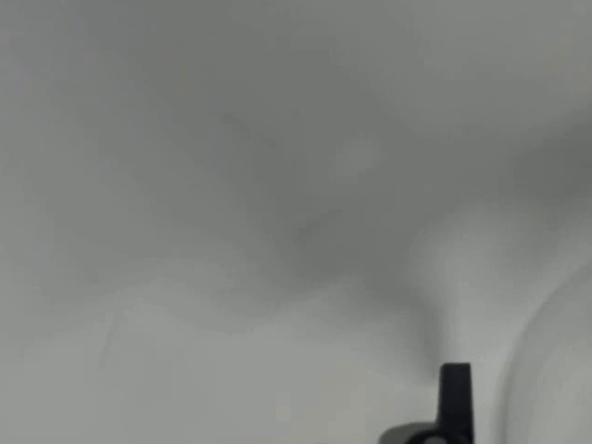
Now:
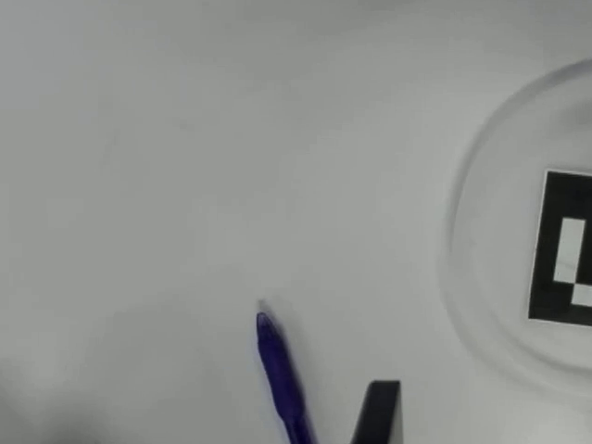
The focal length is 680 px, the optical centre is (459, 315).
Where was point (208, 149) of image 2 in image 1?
[260, 327]
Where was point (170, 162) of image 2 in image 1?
[204, 353]
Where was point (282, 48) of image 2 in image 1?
[355, 174]
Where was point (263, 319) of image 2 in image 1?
out of view
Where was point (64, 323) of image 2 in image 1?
out of view
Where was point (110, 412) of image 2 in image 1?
out of view
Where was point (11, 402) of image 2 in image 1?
out of view
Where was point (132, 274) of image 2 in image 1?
out of view
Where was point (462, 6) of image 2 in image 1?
out of view
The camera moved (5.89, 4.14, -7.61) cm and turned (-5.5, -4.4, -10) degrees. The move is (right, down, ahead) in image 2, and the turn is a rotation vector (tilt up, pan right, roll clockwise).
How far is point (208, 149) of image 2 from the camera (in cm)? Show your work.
Same point in image 1: (260, 327)
Lens distortion: small
Without the rotation = (260, 327) rotated by (5.5, 4.4, 10) degrees = (321, 232)
Disparity in x = 321 - 208 = 113 px
Pixels from centre = 321 - 459 = -138 px
Depth = (focal length · move right - pixels from centre · move ahead) / disparity = (680 · 5.89 - (-138) · (-7.61)) / 113 = (4005.2 - 1050.18) / 113 = 2955.02 / 113 = 26.2 cm
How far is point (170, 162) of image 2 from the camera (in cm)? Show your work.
Same point in image 1: (204, 353)
Lens distortion: small
Without the rotation = (204, 353) rotated by (5.5, 4.4, 10) degrees = (264, 248)
Disparity in x = 264 - 170 = 94 px
Pixels from centre = 264 - 459 = -195 px
Depth = (focal length · move right - pixels from centre · move ahead) / disparity = (680 · 5.89 - (-195) · (-7.61)) / 94 = (4005.2 - 1483.95) / 94 = 2521.25 / 94 = 26.8 cm
